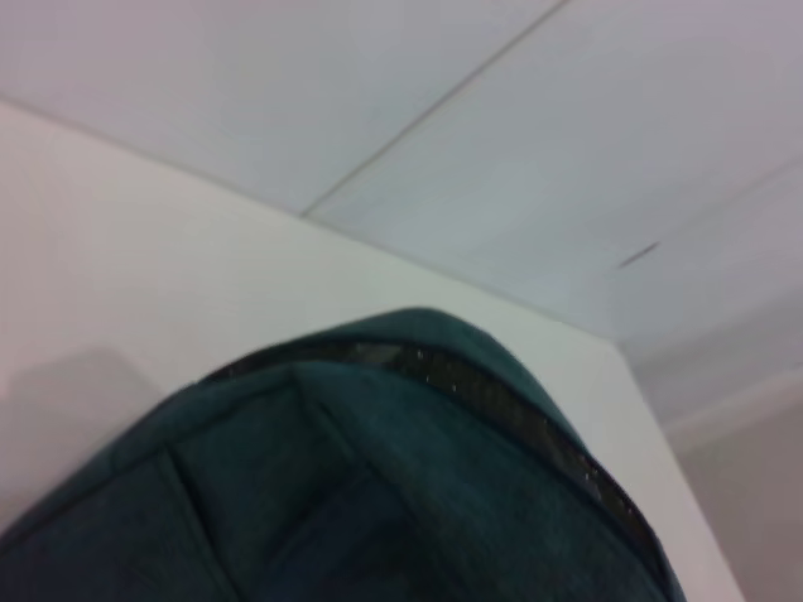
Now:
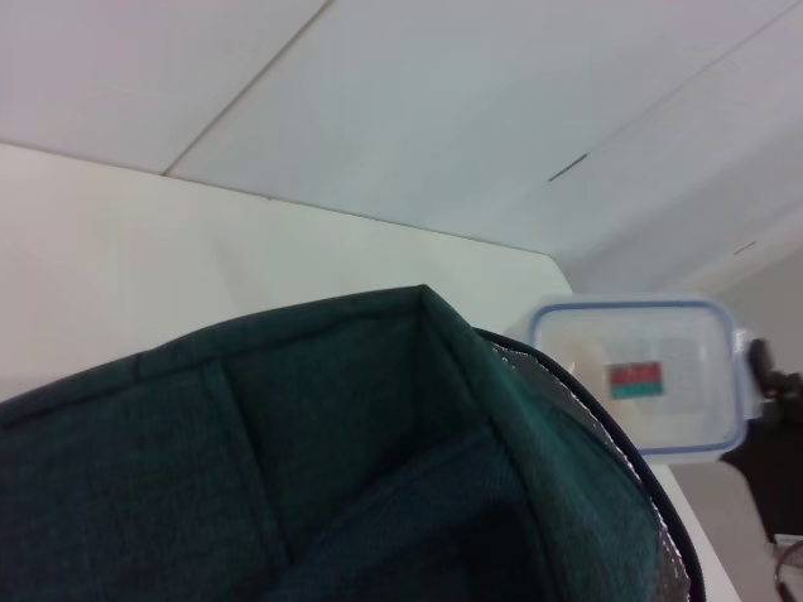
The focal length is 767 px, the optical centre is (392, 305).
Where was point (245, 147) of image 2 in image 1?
[371, 199]
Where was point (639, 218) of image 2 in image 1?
[701, 318]
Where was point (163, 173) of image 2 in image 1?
[302, 214]
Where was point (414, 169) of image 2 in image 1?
[504, 239]
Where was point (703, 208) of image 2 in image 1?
[763, 317]
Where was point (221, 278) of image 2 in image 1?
[342, 302]
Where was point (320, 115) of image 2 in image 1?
[435, 179]
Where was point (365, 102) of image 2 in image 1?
[473, 172]
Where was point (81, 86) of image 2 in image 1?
[263, 133]
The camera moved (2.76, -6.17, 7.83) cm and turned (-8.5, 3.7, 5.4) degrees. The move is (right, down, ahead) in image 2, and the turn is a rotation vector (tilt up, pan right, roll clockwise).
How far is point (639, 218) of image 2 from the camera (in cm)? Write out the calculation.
Match in image 1: (701, 318)
Lens distortion: small
Corrected for the turn = (701, 318) rotated by (8.5, -3.7, -5.4) degrees = (642, 178)
Parallax in y = 178 − 218 = -40 px
Pixels from centre = 178 − 305 = -127 px
Depth = (focal length × move down − pixels from centre × move ahead) / parallax = (767 × (-6.17) − (-127) × 7.83) / (-40) = (-4732.39 − (-994.41)) / (-40) = -3737.98 / (-40) = 93.4 cm
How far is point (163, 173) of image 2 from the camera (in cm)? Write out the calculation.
Match in image 1: (302, 214)
Lens distortion: small
Corrected for the turn = (302, 214) rotated by (8.5, -3.7, -5.4) degrees = (234, 106)
Parallax in x = 234 − 163 = 71 px
Pixels from centre = 234 − 392 = -158 px
Depth = (focal length × move right − pixels from centre × move ahead) / parallax = (767 × 2.76 − (-158) × 7.83) / 71 = (2116.92 − (-1237.14)) / 71 = 3354.06 / 71 = 47.2 cm
